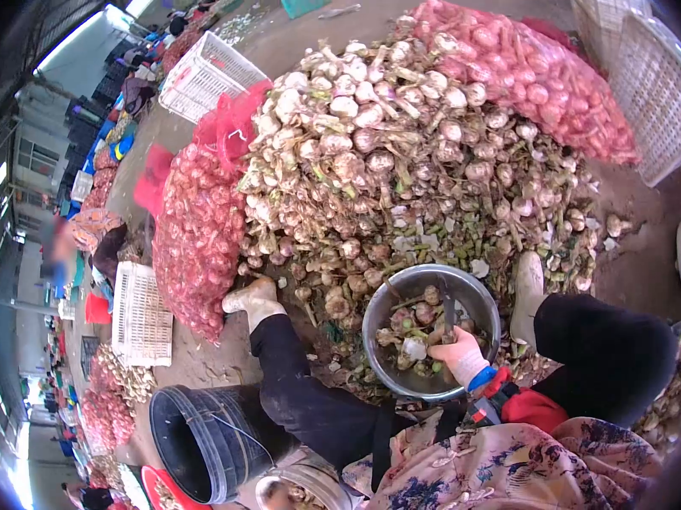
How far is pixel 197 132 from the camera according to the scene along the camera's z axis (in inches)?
39.23

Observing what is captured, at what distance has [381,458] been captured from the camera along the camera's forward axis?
1.132 ft

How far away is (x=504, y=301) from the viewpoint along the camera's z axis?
56.1cm

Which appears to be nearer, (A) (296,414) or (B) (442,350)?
(B) (442,350)

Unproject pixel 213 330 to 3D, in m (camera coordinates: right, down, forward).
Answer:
(-0.515, 0.301, 0.947)

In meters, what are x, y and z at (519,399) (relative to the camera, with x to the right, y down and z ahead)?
(0.259, 0.209, 0.274)

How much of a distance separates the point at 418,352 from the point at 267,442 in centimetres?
50.4

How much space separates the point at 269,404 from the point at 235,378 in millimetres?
545

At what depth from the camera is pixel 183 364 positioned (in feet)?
3.621

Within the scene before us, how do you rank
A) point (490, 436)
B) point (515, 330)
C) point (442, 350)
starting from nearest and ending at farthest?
point (490, 436) → point (442, 350) → point (515, 330)

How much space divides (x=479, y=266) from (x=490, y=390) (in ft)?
1.206

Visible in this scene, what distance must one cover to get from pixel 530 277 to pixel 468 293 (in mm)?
180

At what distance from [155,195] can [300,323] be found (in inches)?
39.17

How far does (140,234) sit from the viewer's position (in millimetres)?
1745

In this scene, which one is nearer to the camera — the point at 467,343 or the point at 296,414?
the point at 467,343

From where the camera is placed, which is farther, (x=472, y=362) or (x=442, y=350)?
(x=442, y=350)

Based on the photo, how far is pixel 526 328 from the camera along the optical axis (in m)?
0.452

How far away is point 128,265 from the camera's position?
100.2 cm

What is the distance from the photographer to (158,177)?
1073mm

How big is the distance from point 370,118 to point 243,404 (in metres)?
0.785

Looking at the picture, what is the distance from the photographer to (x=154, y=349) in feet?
3.475

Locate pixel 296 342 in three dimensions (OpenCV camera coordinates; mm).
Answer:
(-120, 233, 675)

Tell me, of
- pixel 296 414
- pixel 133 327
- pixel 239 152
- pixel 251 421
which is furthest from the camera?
pixel 133 327
